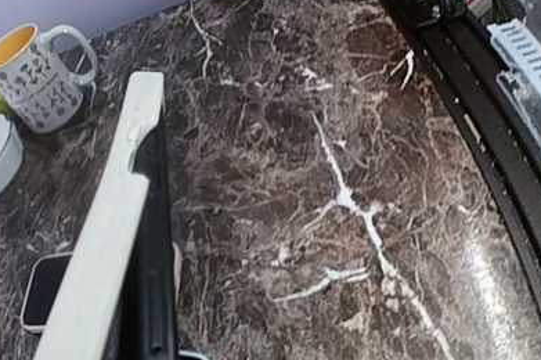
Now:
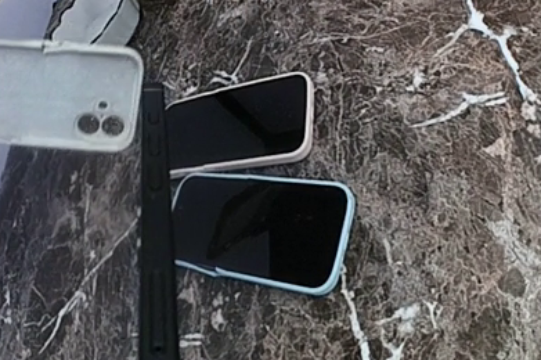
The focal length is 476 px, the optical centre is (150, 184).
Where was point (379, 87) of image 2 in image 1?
[245, 261]
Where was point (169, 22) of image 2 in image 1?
[49, 170]
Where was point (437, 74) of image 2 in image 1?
[302, 249]
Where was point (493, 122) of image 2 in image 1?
[352, 297]
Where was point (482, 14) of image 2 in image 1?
[350, 190]
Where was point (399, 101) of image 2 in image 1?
[263, 275]
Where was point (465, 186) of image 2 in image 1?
[322, 358]
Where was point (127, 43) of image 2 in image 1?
[7, 186]
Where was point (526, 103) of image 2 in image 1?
[386, 278]
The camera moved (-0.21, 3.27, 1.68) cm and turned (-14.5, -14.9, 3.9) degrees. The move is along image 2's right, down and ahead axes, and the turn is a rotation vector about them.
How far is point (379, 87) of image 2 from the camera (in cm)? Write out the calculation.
In image 1: (245, 261)
Lens distortion: too large to triangulate
Depth ≈ 31.4 cm
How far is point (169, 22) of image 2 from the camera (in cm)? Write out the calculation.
In image 1: (49, 170)
Lens distortion: too large to triangulate
Depth ≈ 52.4 cm
